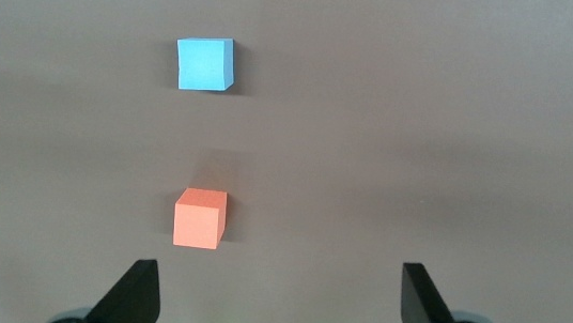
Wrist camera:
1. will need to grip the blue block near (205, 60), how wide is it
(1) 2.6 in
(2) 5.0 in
1
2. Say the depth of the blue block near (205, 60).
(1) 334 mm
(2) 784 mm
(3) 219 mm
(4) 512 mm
4
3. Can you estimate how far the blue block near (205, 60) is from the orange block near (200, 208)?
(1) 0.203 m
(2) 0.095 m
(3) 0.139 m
1
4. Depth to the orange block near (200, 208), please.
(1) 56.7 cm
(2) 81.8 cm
1
